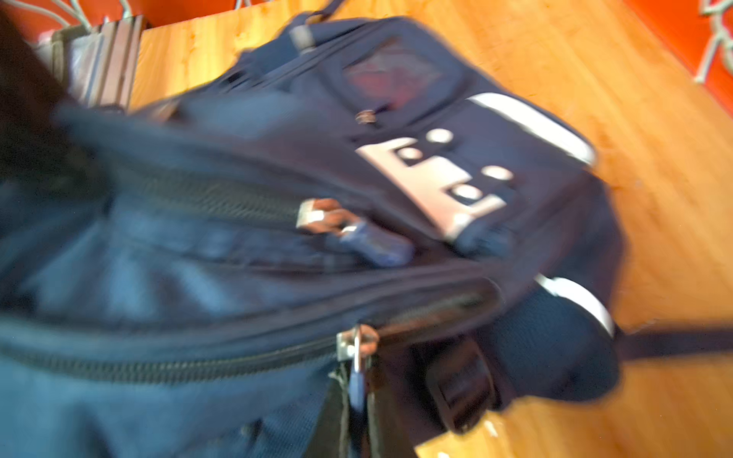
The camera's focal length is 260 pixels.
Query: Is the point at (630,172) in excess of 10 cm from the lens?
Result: yes
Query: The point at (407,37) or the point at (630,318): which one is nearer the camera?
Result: the point at (630,318)
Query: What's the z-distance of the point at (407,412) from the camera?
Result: around 13.4 cm
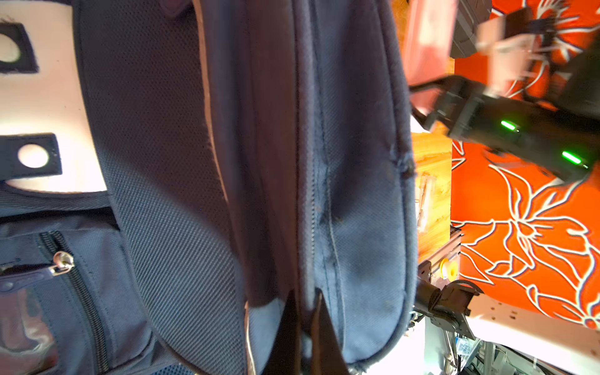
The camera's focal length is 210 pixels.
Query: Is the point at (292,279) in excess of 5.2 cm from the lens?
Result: yes
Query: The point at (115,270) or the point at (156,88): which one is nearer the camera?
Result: the point at (156,88)
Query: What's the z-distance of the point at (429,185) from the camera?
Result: around 54.8 cm
